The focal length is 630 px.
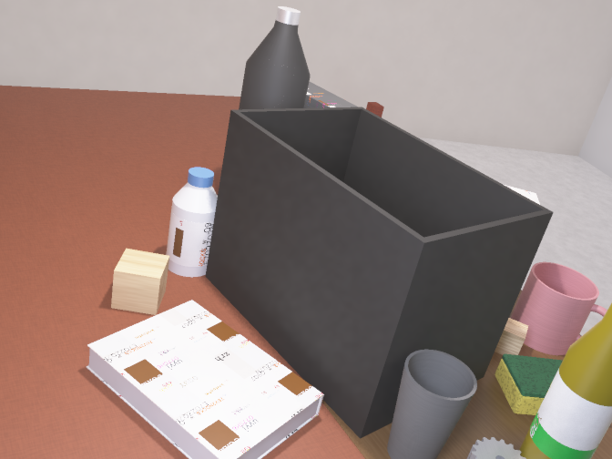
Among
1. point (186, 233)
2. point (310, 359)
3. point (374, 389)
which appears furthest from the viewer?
point (186, 233)

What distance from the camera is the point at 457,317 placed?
609mm

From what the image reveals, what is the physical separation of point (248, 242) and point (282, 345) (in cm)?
12.1

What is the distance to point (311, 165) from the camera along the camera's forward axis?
605 mm

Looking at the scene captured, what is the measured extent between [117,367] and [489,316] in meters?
0.374

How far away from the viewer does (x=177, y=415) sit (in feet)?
1.814

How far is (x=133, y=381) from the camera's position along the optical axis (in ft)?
1.902

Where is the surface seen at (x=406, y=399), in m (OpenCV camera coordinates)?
(0.089, 0.150, 0.552)

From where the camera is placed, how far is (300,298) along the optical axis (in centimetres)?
64.8

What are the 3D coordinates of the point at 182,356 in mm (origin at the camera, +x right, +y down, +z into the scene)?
(-120, 124, 621)

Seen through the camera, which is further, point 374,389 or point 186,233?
point 186,233

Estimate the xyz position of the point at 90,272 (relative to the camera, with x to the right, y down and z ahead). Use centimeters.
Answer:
(-25.4, 5.1, 76.1)

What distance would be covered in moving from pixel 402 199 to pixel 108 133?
609 millimetres

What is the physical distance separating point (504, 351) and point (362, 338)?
278mm

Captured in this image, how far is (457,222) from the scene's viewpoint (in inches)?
28.22

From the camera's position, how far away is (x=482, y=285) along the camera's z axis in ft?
1.995

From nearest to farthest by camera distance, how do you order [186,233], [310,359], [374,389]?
[374,389] → [310,359] → [186,233]

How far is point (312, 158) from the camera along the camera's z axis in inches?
31.61

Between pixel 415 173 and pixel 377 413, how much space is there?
296 mm

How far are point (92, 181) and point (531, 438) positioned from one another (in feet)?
2.322

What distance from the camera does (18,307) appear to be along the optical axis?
2.237ft

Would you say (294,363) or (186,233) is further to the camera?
(186,233)
